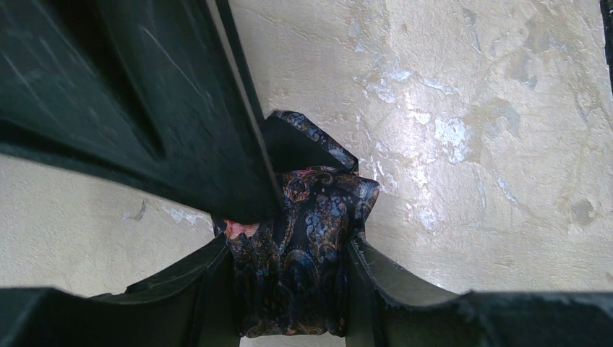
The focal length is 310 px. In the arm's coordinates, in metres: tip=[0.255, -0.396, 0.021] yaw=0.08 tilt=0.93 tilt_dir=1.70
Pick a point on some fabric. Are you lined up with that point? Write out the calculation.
Fabric: at (290, 274)
Spot straight below the gripper: (295, 226)
Offset right in the image ≈ 0.003 m
Offset up in the image ≈ -0.013 m
Image right, in the arm's axes = (cos(yaw), sin(yaw)) = (cos(0.08), sin(0.08)) = (0.997, 0.080)
Image up, in the arm's axes = (-sin(yaw), cos(yaw)) = (-0.080, 0.997)
Move = offset right * image right + offset up * image up = 0.003 * (0.997, 0.080) + (-0.013) * (-0.080, 0.997) = (0.004, -0.013) m
Target = tip + move = (0.255, -0.396) + (0.004, -0.013) = (0.259, -0.409) m
Length of the move = sqrt(0.004^2 + (-0.013)^2) = 0.014 m
Lined up (within 0.02 m)? 0.014 < 0.02, so yes
